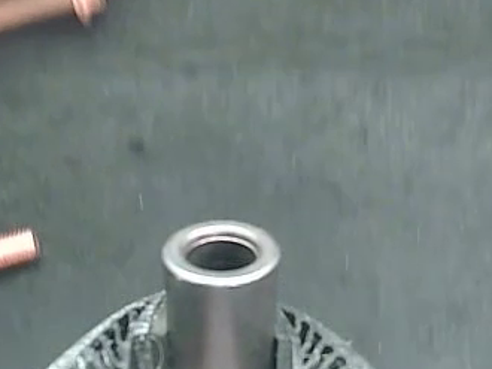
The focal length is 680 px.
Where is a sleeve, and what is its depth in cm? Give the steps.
Position in the image: (221, 359)
Endpoints: (167, 333), (275, 333)
Size in the image = 275 - 167 = 108 px
Physical size ~ 1.9 cm
Distance = focal length * physical size / size in the image = 680 * 1.9 / 108 = 12.0 cm
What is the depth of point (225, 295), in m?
0.108
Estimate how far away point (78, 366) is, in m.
0.107
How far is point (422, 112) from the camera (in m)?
0.245
